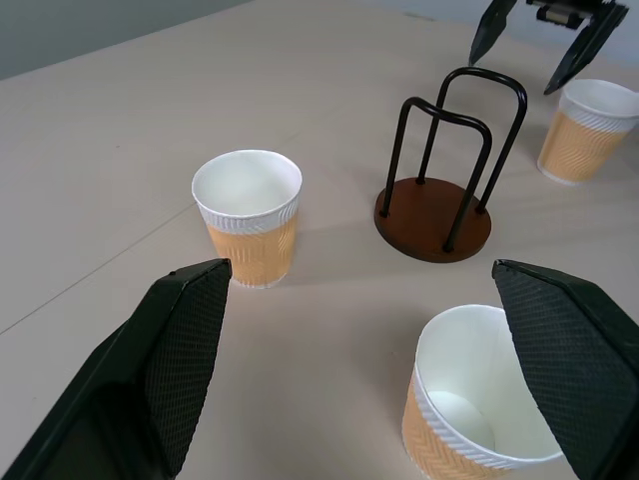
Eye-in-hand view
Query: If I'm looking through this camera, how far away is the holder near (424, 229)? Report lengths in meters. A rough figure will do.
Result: Around 0.34 meters
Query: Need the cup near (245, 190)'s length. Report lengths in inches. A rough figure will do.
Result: Around 4 inches
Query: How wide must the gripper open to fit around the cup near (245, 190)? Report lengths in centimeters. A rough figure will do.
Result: Around 6 centimeters
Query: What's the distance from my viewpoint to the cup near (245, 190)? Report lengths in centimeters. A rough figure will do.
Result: Around 29 centimeters
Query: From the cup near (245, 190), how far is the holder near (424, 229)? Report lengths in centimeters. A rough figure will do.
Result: Around 16 centimeters
